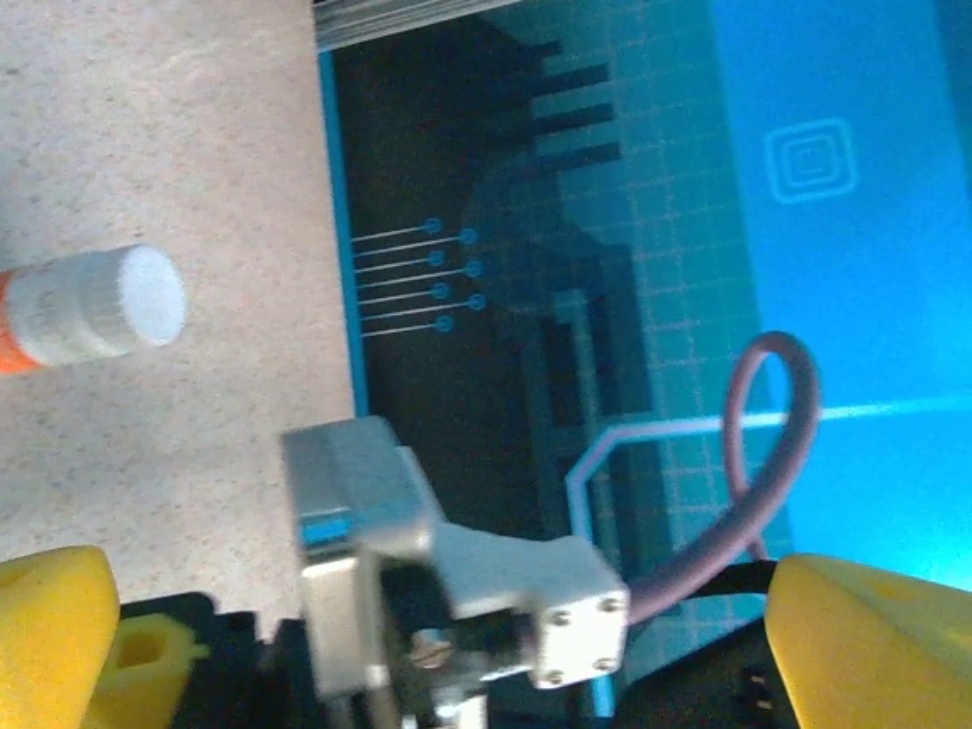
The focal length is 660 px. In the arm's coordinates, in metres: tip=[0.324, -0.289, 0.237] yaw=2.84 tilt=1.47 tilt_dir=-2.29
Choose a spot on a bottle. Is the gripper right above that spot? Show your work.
Bottle: pixel (83, 307)
Spot straight below the gripper: left of the image
Offset right in the image ≈ 0.053 m
Offset up in the image ≈ 0.134 m
Image right, in the arm's axes = (cos(yaw), sin(yaw)) = (cos(2.84), sin(2.84)) = (-0.955, 0.297)
Image up, in the arm's axes = (-sin(yaw), cos(yaw)) = (-0.297, -0.955)
Move = offset right × image right + offset up × image up = 0.053 × (-0.955, 0.297) + 0.134 × (-0.297, -0.955) = (-0.090, -0.112) m
New position = tip + move = (0.324, -0.289) + (-0.090, -0.112) = (0.234, -0.401) m
Length of the move = √((-0.090)² + (-0.112)²) = 0.144 m
Lined up (within 0.02 m)? 0.144 ≥ 0.02, so no
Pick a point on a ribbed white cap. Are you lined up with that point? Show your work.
Ribbed white cap: pixel (133, 287)
Spot straight below the gripper: left of the image
Offset right in the image ≈ 0.055 m
Offset up in the image ≈ 0.142 m
Image right, in the arm's axes = (cos(yaw), sin(yaw)) = (cos(2.84), sin(2.84)) = (-0.955, 0.297)
Image up, in the arm's axes = (-sin(yaw), cos(yaw)) = (-0.297, -0.955)
Move = offset right × image right + offset up × image up = 0.055 × (-0.955, 0.297) + 0.142 × (-0.297, -0.955) = (-0.095, -0.119) m
New position = tip + move = (0.324, -0.289) + (-0.095, -0.119) = (0.229, -0.408) m
Length of the move = √((-0.095)² + (-0.119)²) = 0.152 m
Lined up (within 0.02 m)? 0.152 ≥ 0.02, so no
